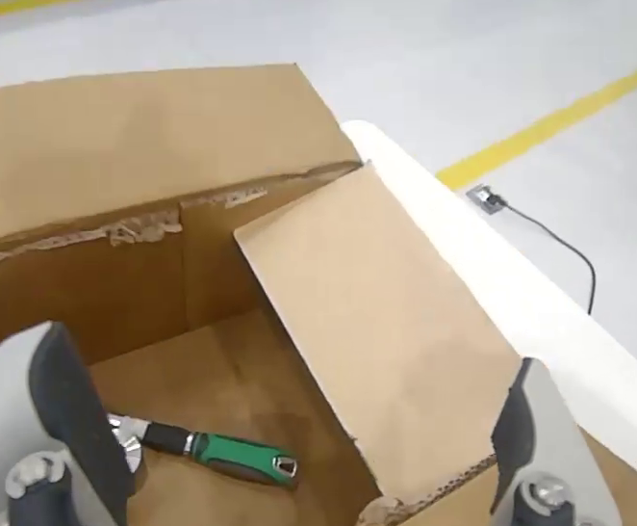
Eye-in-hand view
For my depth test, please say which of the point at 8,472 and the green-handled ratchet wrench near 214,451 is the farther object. That would be the green-handled ratchet wrench near 214,451.
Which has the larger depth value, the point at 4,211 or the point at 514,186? the point at 514,186
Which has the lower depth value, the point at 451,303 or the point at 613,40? the point at 451,303
